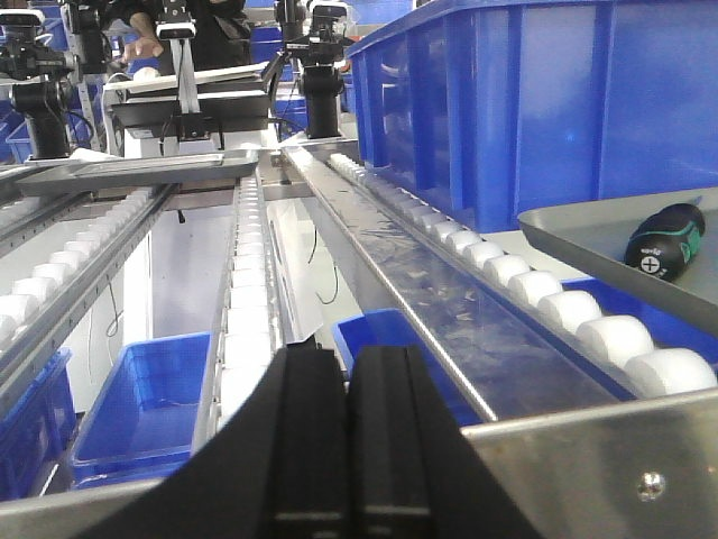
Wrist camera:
- How far from the camera would you say the spot at pixel [190, 400] is?
- Roughly 47.0 in.
- How far from the camera would you say the spot at pixel [309, 39] is?
- Roughly 43.1 in.
- Along the viewing direction, how far away is the spot at pixel [263, 512]?
- Roughly 2.5 in.
- Is the separation between the spot at pixel [359, 381] and the camera under 1.8 in?
- No.
- Which is the more faraway one, the spot at pixel [570, 64] or the spot at pixel [388, 460]?
- The spot at pixel [570, 64].
- Give me the depth of the spot at pixel [385, 459].
- Roughly 3.0 in.
- Q: distance between the spot at pixel [309, 39] and the spot at pixel [359, 381]?
- Roughly 42.9 in.
